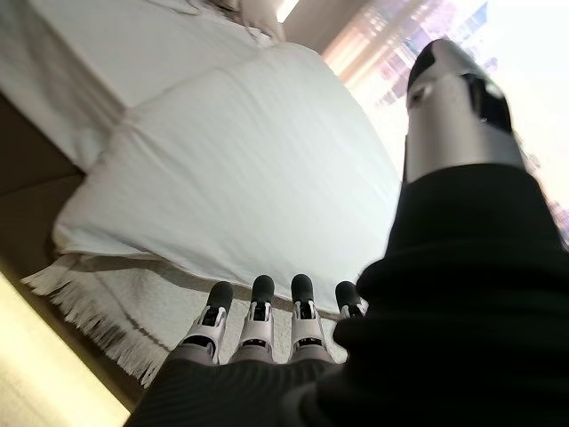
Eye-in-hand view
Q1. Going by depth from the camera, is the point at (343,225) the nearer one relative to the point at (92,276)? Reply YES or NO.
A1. NO

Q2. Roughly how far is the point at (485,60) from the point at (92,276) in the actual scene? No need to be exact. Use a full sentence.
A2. The point at (485,60) and the point at (92,276) sit about 2.94m from each other.

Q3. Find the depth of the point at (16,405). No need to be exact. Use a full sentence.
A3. The point at (16,405) is at a depth of 0.39m.

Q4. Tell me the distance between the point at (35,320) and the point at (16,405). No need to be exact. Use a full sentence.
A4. The point at (16,405) lies at a distance from the point at (35,320) of about 0.13m.

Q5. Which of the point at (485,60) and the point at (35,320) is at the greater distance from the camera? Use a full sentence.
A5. Of the point at (485,60) and the point at (35,320), the one farther from the camera is the point at (485,60).

